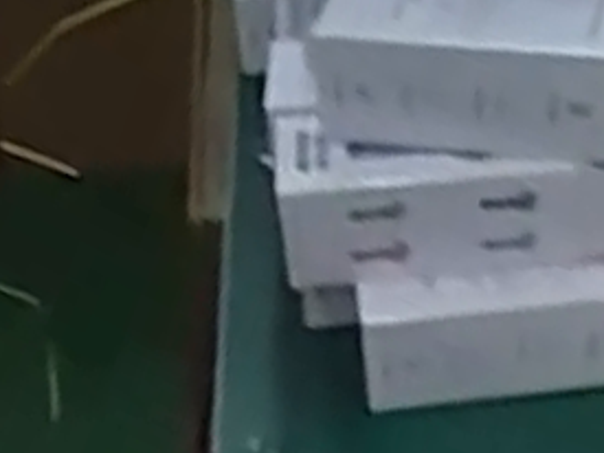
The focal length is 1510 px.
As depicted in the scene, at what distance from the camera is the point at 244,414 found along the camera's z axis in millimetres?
914

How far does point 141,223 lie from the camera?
2016 mm

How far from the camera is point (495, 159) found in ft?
2.666

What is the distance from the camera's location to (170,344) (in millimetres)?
2021

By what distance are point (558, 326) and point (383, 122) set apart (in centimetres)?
15.1

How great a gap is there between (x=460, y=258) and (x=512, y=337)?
0.175 feet

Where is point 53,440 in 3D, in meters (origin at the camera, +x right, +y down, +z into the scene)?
(-0.326, 0.282, 2.006)

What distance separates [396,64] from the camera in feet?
2.731

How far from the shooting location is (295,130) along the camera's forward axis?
85.1 cm

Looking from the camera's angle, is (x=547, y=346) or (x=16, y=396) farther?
(x=16, y=396)

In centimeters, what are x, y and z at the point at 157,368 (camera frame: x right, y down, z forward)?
(-19.2, 18.8, 201.8)

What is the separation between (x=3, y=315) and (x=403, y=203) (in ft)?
4.287

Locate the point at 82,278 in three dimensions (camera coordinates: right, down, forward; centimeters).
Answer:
(-29.2, 6.9, 202.9)

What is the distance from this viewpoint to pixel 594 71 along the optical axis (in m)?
0.765

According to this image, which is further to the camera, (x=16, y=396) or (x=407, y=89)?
(x=16, y=396)

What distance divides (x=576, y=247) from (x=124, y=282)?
4.095ft

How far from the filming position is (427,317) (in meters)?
0.856

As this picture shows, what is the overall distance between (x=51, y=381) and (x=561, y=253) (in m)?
1.285

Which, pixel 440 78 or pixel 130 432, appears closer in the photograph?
pixel 440 78

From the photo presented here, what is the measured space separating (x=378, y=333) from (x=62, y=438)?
1.220 metres

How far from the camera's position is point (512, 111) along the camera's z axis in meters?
0.810
